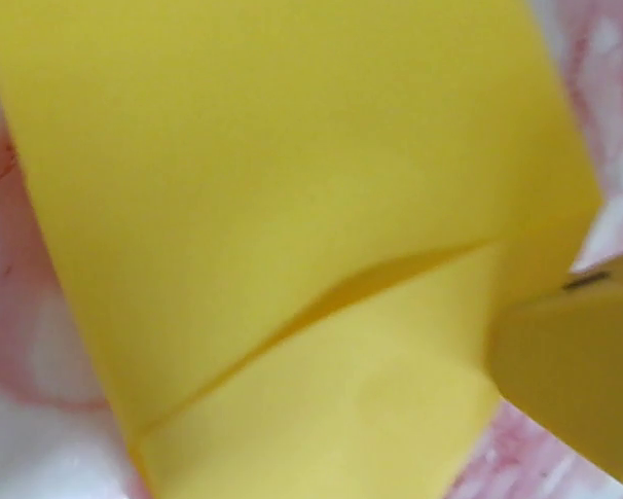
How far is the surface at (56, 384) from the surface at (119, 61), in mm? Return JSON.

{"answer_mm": 53}

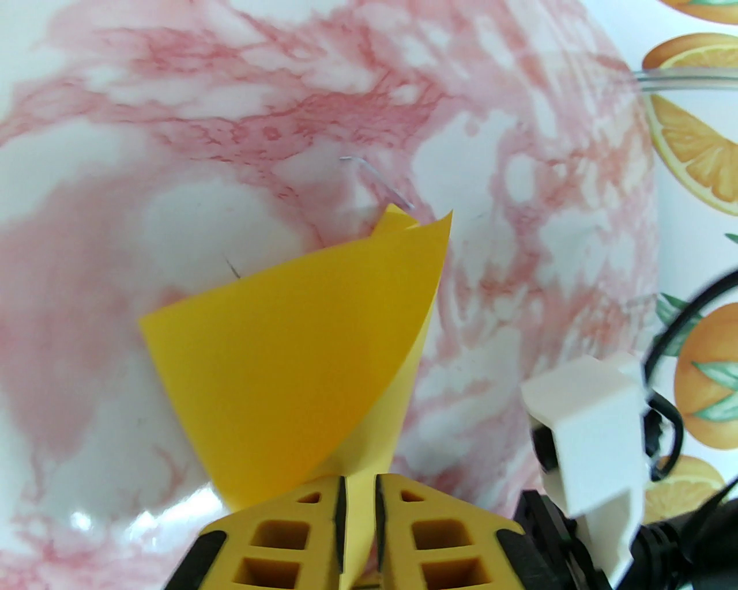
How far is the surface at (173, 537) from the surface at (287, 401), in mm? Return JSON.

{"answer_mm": 56}

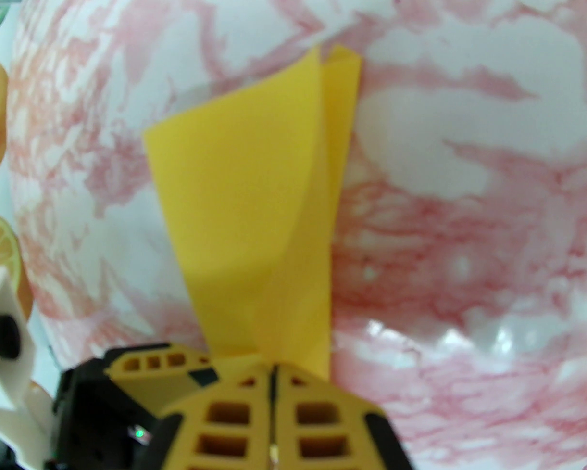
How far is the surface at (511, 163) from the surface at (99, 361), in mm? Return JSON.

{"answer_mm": 195}

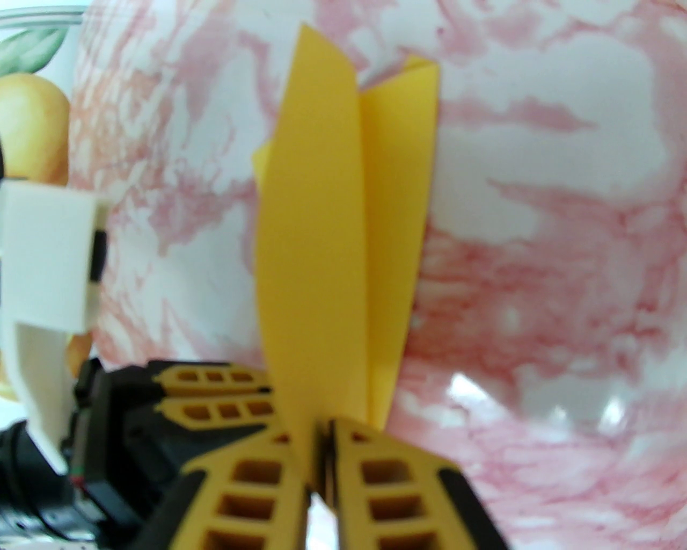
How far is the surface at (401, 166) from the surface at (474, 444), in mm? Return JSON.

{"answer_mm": 94}

